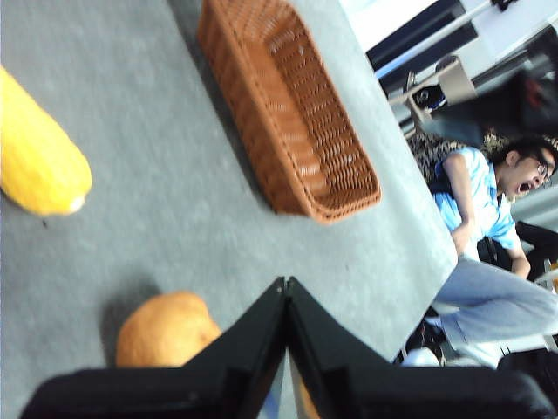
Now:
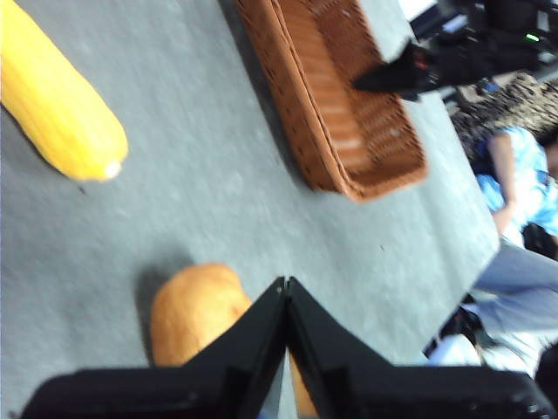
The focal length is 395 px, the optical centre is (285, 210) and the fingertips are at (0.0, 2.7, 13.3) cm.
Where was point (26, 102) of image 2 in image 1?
out of view
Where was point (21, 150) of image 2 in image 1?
out of view
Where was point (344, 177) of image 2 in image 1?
[311, 200]
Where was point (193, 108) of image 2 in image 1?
[159, 140]
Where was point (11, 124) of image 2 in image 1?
out of view
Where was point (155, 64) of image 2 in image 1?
[121, 99]
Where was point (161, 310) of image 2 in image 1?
[127, 340]
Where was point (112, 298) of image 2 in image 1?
[75, 331]
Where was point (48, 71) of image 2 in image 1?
[14, 113]
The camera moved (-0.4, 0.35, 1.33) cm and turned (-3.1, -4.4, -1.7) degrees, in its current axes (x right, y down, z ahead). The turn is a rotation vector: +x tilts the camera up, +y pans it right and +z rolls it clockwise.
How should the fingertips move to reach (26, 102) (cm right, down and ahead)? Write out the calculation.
In image 1: out of view, so can't triangulate
Depth by eye ≈ 21.2 cm
Right of the camera = (x - centre x) × depth / focal length = (26 - 285) × 21.2 / 395 = -13.9 cm
Down from the camera = (y - centre y) × depth / focal length = (102 - 210) × 21.2 / 395 = -5.8 cm
From the fingertips = (right, down, depth) - fingertips = (-13.9, -5.8, 21.2) - (0.0, 2.7, 13.3) = (-13.9, -8.5, 7.9) cm
Is that point where the fingertips would close? no
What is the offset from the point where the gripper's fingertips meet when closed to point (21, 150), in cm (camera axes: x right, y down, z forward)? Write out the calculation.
In image 1: out of view, so can't triangulate
Depth by eye ≈ 22.8 cm
Right of the camera ≈ -15.1 cm
Down from the camera ≈ -3.4 cm
From the fingertips = (right, down, depth) - fingertips = (-15.1, -3.4, 22.8) - (0.0, 2.7, 13.3) = (-15.1, -6.1, 9.5) cm
Is that point where the fingertips would close? no
